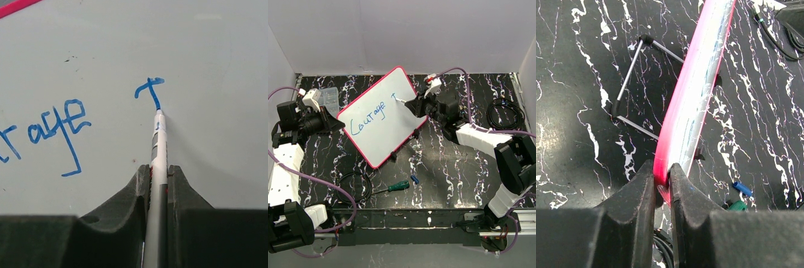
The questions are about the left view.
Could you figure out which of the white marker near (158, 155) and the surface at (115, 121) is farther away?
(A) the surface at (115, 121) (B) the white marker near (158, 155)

A

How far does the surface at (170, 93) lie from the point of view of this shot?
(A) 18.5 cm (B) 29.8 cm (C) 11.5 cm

A

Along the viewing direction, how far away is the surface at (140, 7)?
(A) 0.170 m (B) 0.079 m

A

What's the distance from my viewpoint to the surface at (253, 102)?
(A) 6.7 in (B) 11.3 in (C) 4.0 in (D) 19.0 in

A

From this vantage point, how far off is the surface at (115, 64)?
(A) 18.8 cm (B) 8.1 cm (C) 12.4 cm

A

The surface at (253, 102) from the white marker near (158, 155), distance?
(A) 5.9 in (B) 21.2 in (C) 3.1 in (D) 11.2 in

C

